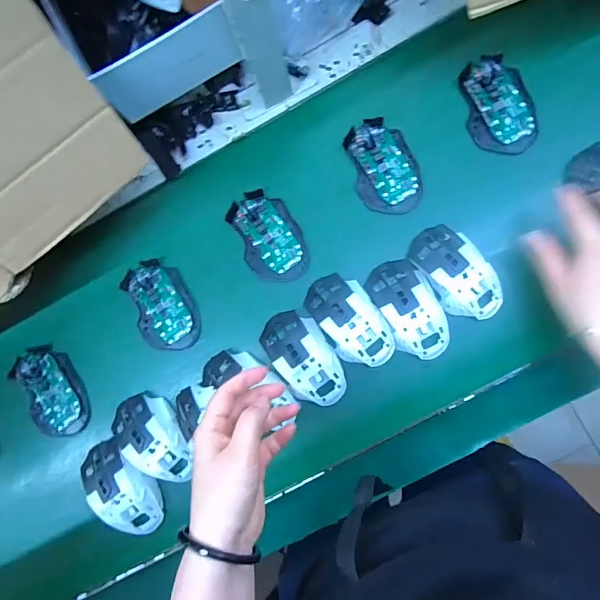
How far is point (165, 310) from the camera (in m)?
0.516
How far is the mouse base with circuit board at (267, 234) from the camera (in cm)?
52.0
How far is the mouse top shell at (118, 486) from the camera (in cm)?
50.4
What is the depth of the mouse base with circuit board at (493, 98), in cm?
49.8
